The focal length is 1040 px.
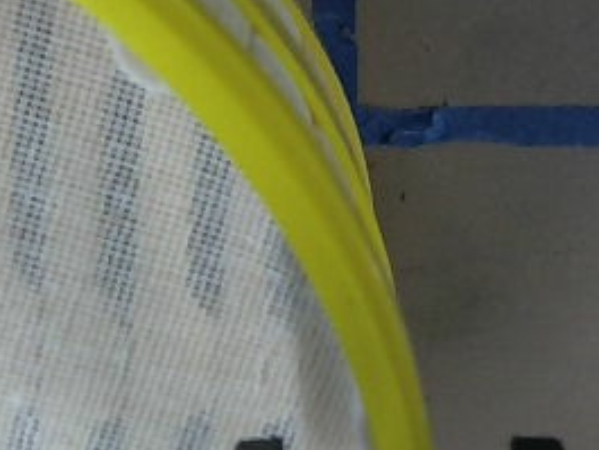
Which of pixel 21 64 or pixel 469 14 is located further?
pixel 469 14

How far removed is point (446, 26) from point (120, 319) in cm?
11.1

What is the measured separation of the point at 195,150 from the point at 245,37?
0.082 ft

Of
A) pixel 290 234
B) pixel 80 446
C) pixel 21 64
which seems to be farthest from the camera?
pixel 80 446

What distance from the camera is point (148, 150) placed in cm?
15.5

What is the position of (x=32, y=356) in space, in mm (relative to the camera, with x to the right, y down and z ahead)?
(-42, 21, 171)

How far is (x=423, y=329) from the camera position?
26.5 cm

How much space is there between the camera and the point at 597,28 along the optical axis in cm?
23.7

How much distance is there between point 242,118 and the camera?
0.393ft

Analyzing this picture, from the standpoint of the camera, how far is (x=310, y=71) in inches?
7.34

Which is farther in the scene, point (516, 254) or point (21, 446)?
point (516, 254)

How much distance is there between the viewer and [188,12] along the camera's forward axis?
11.8 centimetres

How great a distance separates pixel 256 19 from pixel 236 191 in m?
0.03

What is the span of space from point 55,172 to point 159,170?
16 mm

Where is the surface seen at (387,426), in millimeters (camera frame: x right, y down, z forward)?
(11, 25, 135)

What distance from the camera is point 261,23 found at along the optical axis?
15.6 centimetres

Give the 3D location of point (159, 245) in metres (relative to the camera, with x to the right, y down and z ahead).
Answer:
(-0.021, 0.003, 0.161)

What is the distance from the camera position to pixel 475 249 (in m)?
0.26

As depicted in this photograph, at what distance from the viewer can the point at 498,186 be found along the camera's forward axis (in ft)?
0.82

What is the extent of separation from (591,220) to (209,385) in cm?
12.3

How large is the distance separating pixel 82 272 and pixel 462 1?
11.5 centimetres

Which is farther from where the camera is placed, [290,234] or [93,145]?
[93,145]

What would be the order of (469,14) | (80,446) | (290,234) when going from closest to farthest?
1. (290,234)
2. (80,446)
3. (469,14)
